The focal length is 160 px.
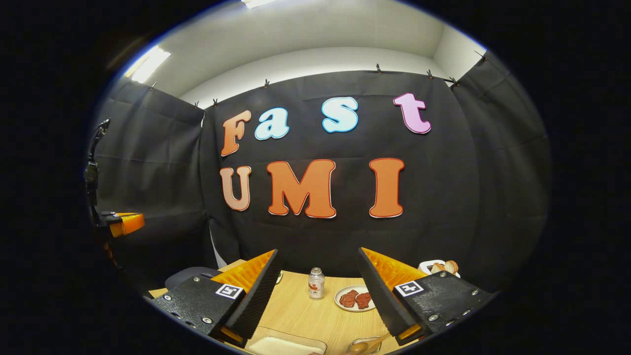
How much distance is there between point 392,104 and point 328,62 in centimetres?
62.8

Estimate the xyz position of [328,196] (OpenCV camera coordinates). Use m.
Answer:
(0.050, 0.091, 0.732)

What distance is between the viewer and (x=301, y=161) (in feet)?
2.529

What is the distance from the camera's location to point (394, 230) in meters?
0.647

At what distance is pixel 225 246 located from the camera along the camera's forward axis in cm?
90.7

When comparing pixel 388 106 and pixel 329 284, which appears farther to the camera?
pixel 388 106

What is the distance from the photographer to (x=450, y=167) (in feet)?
1.899

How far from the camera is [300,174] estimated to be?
2.528ft

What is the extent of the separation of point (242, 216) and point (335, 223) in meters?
0.562

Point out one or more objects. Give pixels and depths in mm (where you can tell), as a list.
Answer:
- wooden spoon (368, 344)
- wooden table (300, 310)
- small bottle (316, 284): 468 mm

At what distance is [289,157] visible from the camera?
787 mm

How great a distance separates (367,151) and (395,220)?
393 millimetres

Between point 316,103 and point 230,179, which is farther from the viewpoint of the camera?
point 230,179

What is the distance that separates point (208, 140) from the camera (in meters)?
0.880

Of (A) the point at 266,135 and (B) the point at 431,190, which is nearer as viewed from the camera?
(B) the point at 431,190

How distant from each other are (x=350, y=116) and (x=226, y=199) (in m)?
0.923

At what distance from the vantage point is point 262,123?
2.743ft

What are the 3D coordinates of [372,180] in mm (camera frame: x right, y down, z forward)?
(250, 2, 686)
